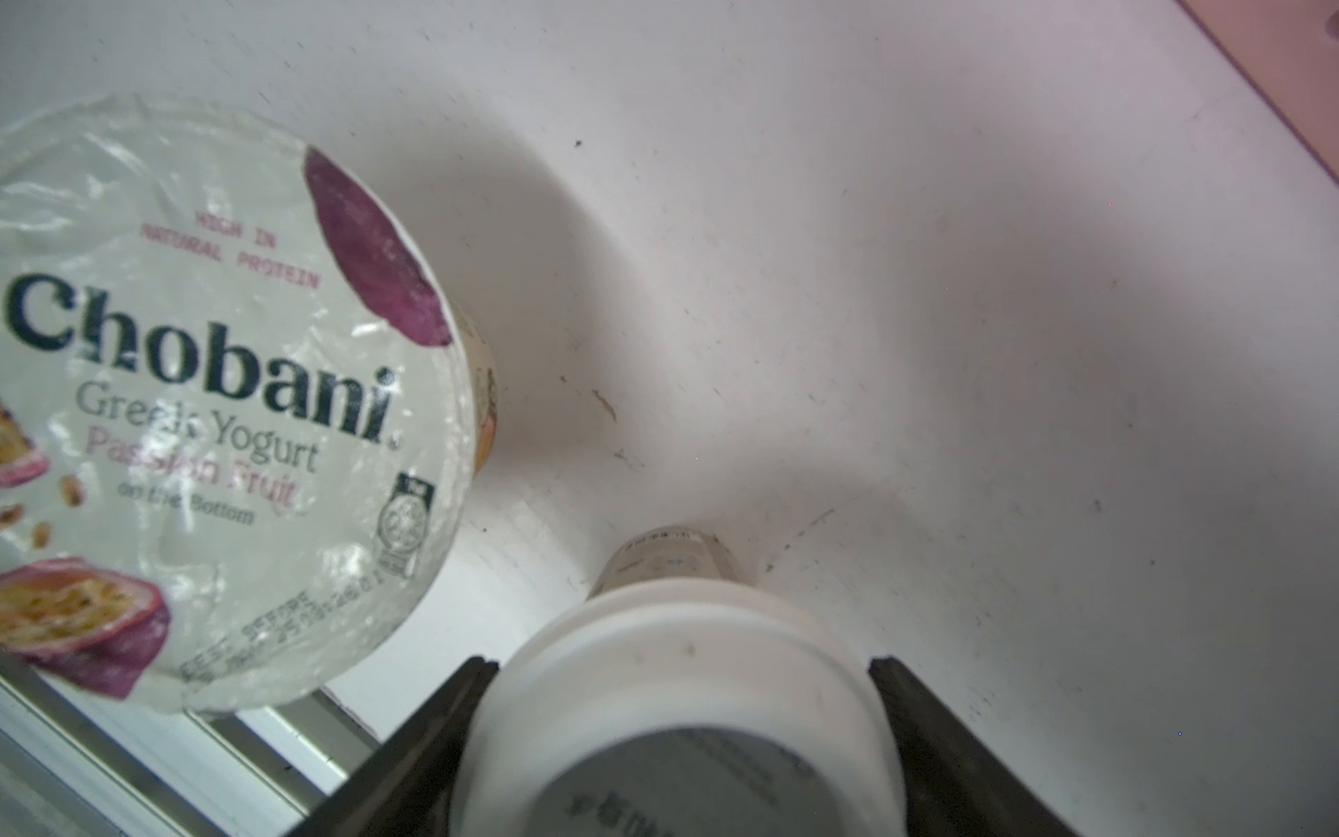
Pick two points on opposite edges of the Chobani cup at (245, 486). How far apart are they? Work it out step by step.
Actual span ≈ 9.2 cm
Edge pixels: (245, 115), (245, 709)
Span in the image = 709 - 115 = 594 px
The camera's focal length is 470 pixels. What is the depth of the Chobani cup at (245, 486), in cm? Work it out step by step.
Depth = focal length × actual span / span in the image = 470 × 9.2 / 594 = 7.3 cm
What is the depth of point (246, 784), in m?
0.14
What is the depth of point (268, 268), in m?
0.08
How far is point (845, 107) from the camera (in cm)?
12.6
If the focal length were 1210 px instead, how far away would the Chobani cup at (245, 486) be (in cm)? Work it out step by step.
Depth = focal length × actual span / span in the image = 1210 × 9.2 / 594 = 18.7 cm
